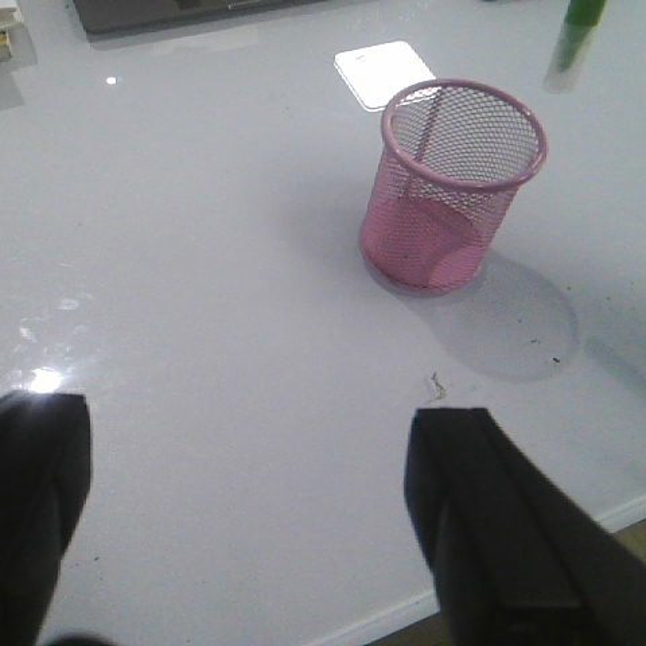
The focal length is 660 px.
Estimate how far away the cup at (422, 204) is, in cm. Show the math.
True size ≈ 12.3 cm
Opposite edges: (381, 273), (492, 88)
Size in pixels = √((492 - 381)² + (273 - 88)²) = 216 px
Depth = focal length × true size / size in pixels = 660 × 12.3 / 216 = 37.6 cm
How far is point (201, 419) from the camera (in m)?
0.36
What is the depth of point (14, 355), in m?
0.38
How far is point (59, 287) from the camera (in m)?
0.41
